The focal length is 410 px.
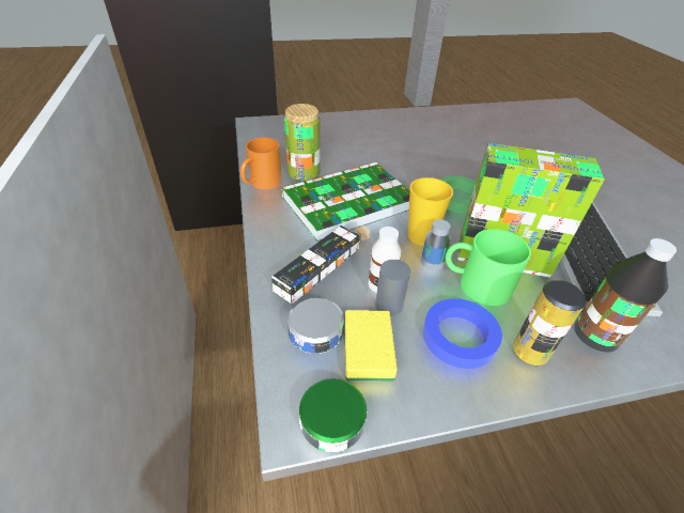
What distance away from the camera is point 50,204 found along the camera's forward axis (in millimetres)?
628

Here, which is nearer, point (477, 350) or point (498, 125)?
point (477, 350)

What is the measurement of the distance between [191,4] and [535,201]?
1.422 m

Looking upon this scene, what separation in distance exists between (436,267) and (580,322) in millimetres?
241

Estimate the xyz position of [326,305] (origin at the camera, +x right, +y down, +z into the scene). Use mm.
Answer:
(-24, 75, 635)

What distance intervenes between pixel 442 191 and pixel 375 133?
0.442 meters

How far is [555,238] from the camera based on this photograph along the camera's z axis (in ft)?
2.271

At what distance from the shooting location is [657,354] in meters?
0.633

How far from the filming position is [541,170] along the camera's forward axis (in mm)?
621

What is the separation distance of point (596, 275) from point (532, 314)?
0.256 meters

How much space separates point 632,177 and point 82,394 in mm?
1253

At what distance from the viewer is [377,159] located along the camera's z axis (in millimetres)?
1036

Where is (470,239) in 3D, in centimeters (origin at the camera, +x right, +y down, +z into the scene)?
(23.0, -3.0, 73.5)

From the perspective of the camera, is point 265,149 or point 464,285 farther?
point 265,149

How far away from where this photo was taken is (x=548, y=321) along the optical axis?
1.784ft

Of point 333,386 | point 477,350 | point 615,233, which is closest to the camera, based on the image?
point 333,386

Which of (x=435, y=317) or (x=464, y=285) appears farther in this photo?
(x=464, y=285)

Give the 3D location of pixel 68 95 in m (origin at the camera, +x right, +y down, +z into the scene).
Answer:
(-0.491, -0.289, 0.742)

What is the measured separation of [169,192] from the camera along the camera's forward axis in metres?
1.943

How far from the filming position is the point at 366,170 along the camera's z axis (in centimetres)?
94.7

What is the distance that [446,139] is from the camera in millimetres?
1130

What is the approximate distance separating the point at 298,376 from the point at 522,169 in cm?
45.3

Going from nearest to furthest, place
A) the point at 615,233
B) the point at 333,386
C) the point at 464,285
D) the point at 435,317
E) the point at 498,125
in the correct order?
the point at 333,386, the point at 435,317, the point at 464,285, the point at 615,233, the point at 498,125
